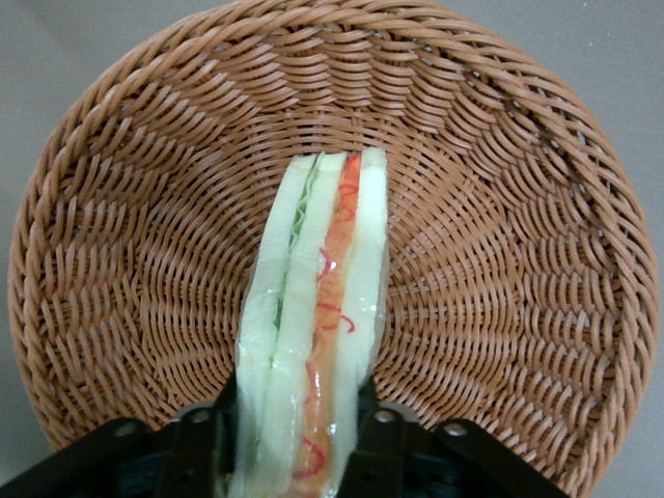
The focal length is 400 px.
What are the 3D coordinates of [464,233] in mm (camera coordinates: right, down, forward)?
(67, -11, 209)

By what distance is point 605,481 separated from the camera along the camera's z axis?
249 millimetres

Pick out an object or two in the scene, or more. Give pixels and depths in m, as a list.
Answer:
- sandwich (323,301): 0.139 m

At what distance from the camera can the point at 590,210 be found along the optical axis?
16.8 centimetres

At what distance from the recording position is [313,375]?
0.13 metres

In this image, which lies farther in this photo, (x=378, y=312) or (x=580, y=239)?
(x=580, y=239)

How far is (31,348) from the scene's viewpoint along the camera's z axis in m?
0.19

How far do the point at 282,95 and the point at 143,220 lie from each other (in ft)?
0.33

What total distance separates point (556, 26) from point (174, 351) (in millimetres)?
269

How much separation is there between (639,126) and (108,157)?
0.874 ft

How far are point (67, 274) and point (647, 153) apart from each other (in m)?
0.30

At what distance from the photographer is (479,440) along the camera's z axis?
104mm

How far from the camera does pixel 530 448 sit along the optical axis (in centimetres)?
20.6

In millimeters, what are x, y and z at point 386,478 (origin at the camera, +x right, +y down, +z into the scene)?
(11, 47, 84)

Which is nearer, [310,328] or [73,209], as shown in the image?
[310,328]

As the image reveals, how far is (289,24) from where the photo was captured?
16.0cm

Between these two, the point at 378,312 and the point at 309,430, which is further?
the point at 378,312

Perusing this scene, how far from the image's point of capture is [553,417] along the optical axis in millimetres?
200
